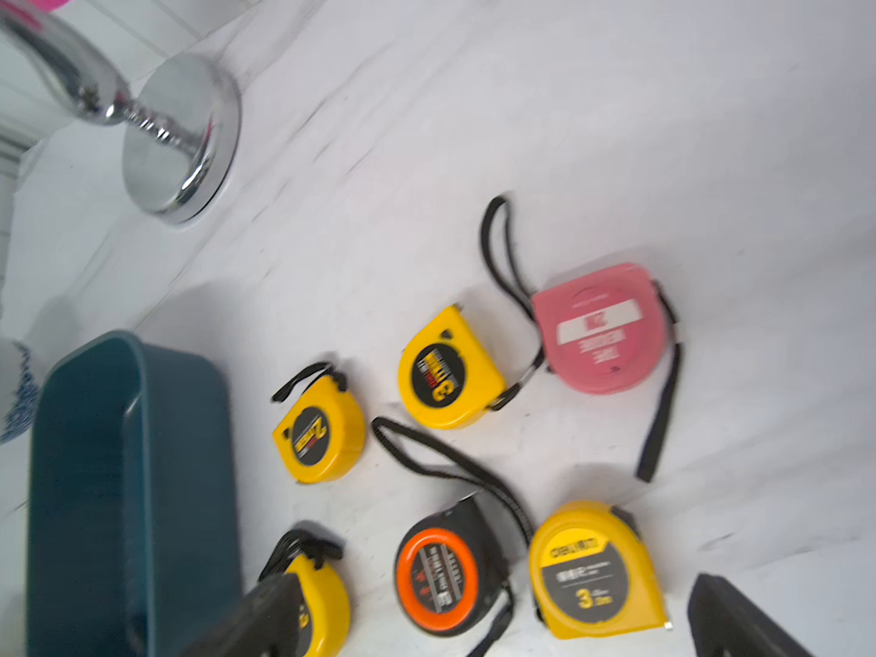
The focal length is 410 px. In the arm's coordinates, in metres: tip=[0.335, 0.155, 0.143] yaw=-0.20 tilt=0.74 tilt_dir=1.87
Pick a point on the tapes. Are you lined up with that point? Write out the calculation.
Tapes: pixel (597, 568)
Going straight down, the gripper lands at: (586, 521)
Error right in the image ≈ 0.005 m
Error up in the image ≈ -0.018 m
Image right, in the arm's axes = (cos(yaw), sin(yaw)) = (cos(-0.20), sin(-0.20)) = (0.980, -0.199)
Image up, in the arm's axes = (-sin(yaw), cos(yaw)) = (0.199, 0.980)
Move = error right · image right + error up · image up = 0.005 · (0.980, -0.199) + (-0.018) · (0.199, 0.980) = (0.001, -0.019) m
Goal = tip + move = (0.335, 0.155) + (0.001, -0.019) = (0.336, 0.136) m
Length of the move = √(0.001² + (-0.019)²) = 0.019 m
Lined up (within 0.02 m)? 0.019 < 0.02, so yes
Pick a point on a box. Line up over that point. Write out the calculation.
Box: pixel (85, 505)
Going straight down, the gripper lands at: (586, 521)
Error right in the image ≈ -0.420 m
Error up in the image ≈ -0.021 m, ignoring height (the point only appears above the landing spot because of the viewpoint)
Image right, in the arm's axes = (cos(yaw), sin(yaw)) = (cos(-0.20), sin(-0.20)) = (0.980, -0.199)
Image up, in the arm's axes = (-sin(yaw), cos(yaw)) = (0.199, 0.980)
Move = error right · image right + error up · image up = -0.420 · (0.980, -0.199) + (-0.021) · (0.199, 0.980) = (-0.416, 0.063) m
Goal = tip + move = (0.335, 0.155) + (-0.416, 0.063) = (-0.081, 0.218) m
Length of the move = √((-0.416)² + 0.063²) = 0.421 m
Lined up before the move (within 0.02 m)? 0.421 ≥ 0.02, so no
